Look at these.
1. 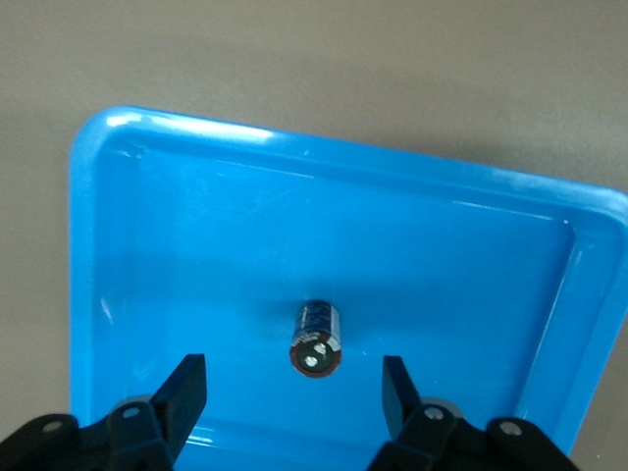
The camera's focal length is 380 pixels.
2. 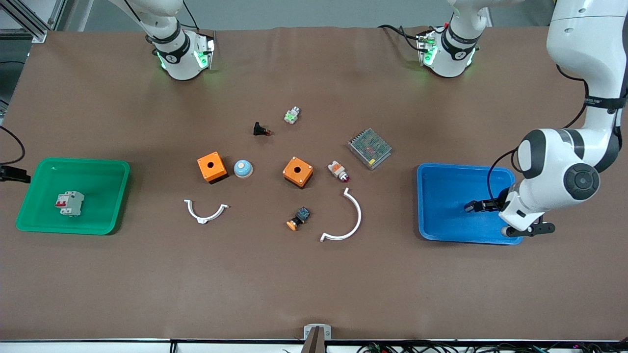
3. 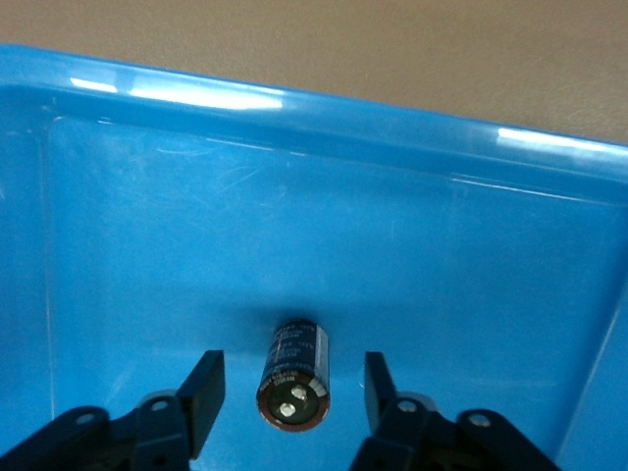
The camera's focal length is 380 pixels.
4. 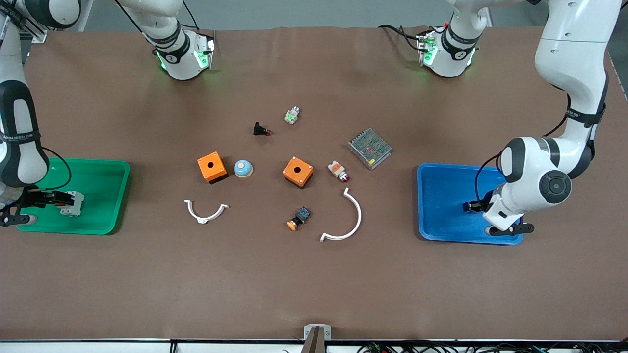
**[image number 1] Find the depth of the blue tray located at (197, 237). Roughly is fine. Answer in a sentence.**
The blue tray located at (197, 237) sits about 25 centimeters away.

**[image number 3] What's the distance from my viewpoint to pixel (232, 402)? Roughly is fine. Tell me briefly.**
21 centimeters.

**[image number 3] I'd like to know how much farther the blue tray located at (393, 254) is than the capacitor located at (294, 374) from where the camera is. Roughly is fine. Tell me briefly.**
Around 4 centimeters, I think.

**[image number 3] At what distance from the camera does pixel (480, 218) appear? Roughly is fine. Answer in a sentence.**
The depth is 18 centimeters.

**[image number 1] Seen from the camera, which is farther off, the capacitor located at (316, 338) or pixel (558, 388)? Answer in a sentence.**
Pixel (558, 388) is deeper.

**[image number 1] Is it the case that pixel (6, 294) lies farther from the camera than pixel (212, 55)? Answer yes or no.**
yes

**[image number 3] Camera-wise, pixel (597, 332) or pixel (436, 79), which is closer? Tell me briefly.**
Closer: pixel (436, 79)

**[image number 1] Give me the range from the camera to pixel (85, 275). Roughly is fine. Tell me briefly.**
Looks like 23 centimeters.

